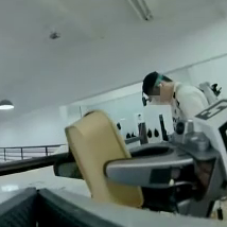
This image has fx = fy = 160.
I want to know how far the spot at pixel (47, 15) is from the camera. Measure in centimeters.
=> 273.0 centimeters.
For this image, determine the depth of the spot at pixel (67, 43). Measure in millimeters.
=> 3931 millimeters.
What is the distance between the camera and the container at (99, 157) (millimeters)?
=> 209 millimeters.
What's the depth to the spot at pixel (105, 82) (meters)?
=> 4.133 meters.
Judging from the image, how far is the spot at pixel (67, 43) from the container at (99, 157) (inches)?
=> 170.2 inches.
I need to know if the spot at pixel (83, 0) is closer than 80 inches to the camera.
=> Nope.
